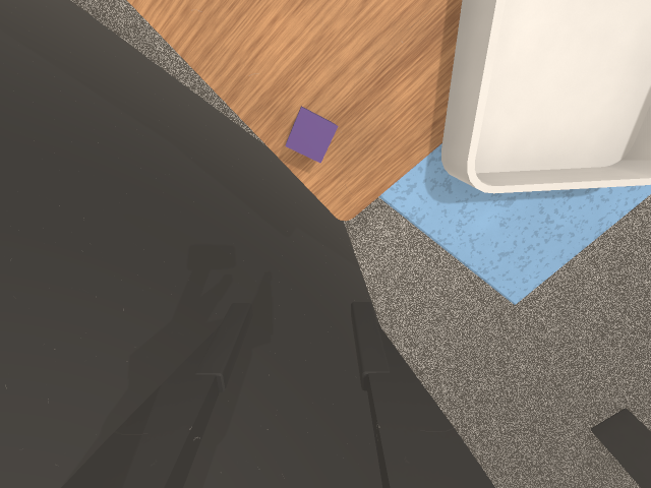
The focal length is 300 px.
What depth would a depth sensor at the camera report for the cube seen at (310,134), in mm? approx. 205 mm
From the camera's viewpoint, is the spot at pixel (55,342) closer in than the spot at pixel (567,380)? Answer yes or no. yes
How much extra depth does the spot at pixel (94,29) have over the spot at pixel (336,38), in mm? approx. 567 mm
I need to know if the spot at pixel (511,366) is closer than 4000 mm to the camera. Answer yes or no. yes
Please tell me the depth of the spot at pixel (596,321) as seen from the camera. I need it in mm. approx. 1592 mm
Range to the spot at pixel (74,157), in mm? approx. 330 mm
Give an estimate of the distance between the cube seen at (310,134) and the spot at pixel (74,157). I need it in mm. approx. 298 mm
